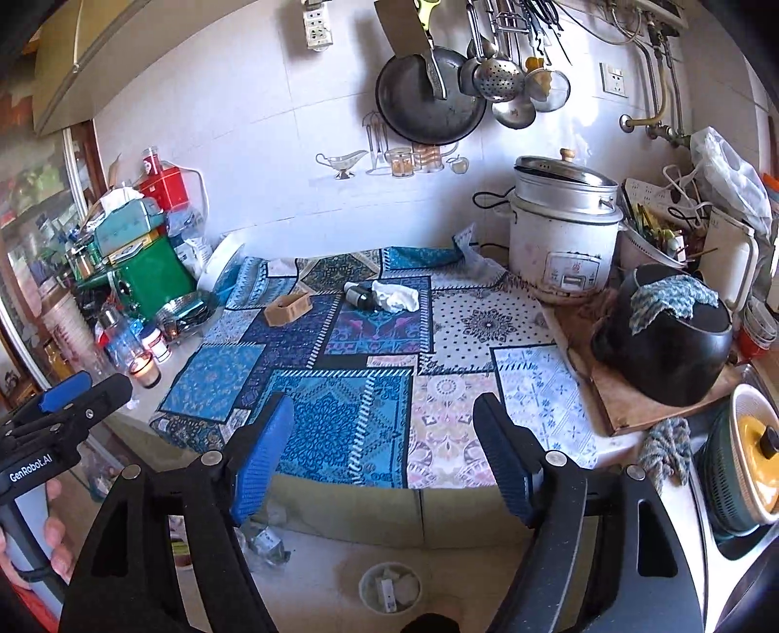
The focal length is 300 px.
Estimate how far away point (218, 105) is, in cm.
56.9
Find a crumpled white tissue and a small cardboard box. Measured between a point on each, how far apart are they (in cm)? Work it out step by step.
Crumpled white tissue: pixel (397, 295), depth ≈ 59.9 cm
Small cardboard box: pixel (288, 308), depth ≈ 62.7 cm
Offset across the image ≈ 23.3 cm
Depth offset = 62.7 - 59.9 = 2.8 cm
Total distance = sqrt(offset across the image^2 + depth offset^2) = sqrt(23.3^2 + 2.8^2) = 23.5 cm
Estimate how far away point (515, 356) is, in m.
0.464
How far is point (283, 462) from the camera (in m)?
0.376
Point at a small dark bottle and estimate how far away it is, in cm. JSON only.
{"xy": [358, 293], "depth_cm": 63.0}
